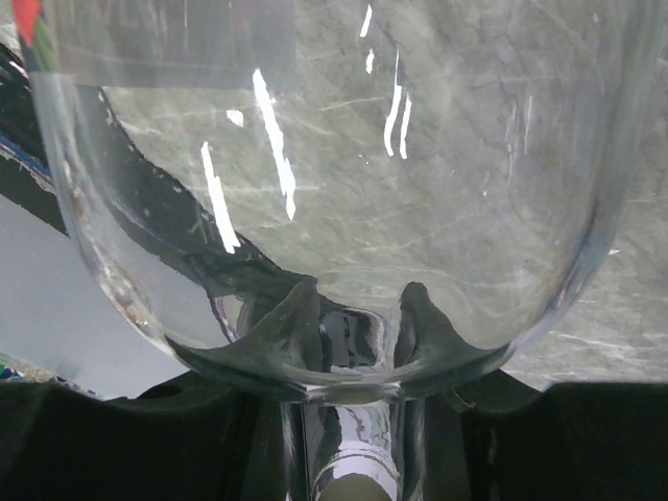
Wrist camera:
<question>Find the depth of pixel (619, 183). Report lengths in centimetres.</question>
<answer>Close to 20.2 centimetres.</answer>
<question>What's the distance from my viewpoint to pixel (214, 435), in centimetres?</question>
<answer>Somewhere near 6.3 centimetres.</answer>
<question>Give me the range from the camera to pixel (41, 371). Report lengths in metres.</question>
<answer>Estimated at 0.666 metres.</answer>
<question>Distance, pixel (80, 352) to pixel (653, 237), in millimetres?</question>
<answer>roughly 589 millimetres</answer>
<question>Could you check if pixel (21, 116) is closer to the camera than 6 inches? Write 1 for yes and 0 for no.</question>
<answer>0</answer>
